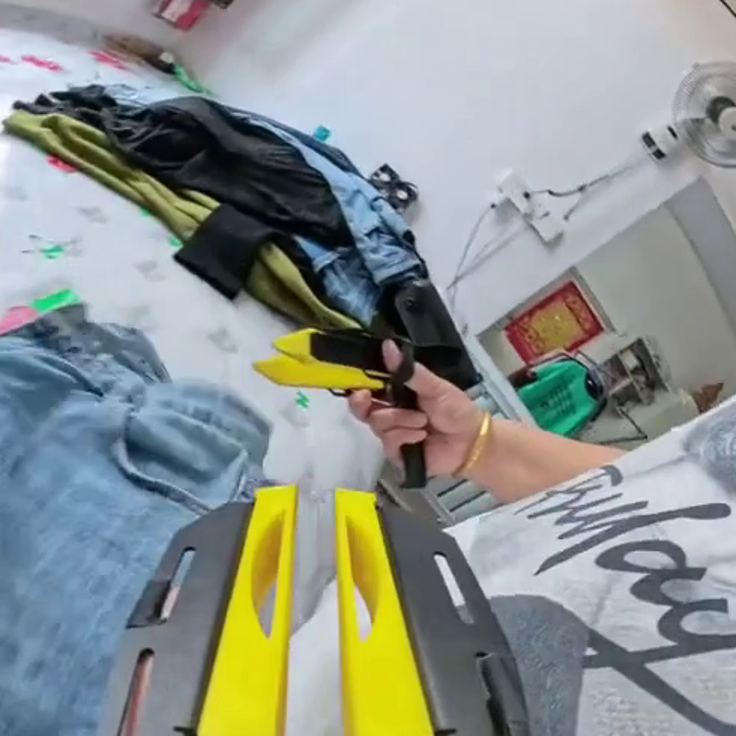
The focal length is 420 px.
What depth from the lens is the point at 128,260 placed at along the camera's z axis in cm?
58.5

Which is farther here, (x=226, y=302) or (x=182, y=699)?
(x=226, y=302)

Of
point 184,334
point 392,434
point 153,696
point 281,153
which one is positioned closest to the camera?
point 153,696

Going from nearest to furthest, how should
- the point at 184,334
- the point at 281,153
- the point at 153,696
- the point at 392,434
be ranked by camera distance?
the point at 153,696 < the point at 392,434 < the point at 184,334 < the point at 281,153

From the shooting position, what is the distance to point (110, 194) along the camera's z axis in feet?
2.234

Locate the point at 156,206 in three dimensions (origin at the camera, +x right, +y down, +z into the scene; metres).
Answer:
(-0.388, -0.331, 0.738)

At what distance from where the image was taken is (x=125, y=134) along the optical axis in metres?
0.730

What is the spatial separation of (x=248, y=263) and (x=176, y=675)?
0.755 metres

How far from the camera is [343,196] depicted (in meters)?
0.846

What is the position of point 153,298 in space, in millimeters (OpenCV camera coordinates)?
(-302, -114, 566)

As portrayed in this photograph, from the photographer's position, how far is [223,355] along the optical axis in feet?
1.952

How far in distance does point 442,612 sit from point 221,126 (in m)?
0.931

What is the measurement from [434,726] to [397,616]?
0.024 metres

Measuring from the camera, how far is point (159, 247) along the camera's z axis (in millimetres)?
673

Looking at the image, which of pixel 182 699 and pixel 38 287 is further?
pixel 38 287

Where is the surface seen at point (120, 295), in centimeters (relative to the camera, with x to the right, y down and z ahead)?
(-32.9, -11.6, 51.9)

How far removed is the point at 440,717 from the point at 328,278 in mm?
824

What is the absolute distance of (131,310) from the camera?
514mm

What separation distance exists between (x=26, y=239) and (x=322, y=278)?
525 mm

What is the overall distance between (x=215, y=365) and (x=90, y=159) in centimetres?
56.0

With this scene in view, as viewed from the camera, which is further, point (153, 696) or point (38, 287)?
point (38, 287)

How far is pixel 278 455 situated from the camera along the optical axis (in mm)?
532

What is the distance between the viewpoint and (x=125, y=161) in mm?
737
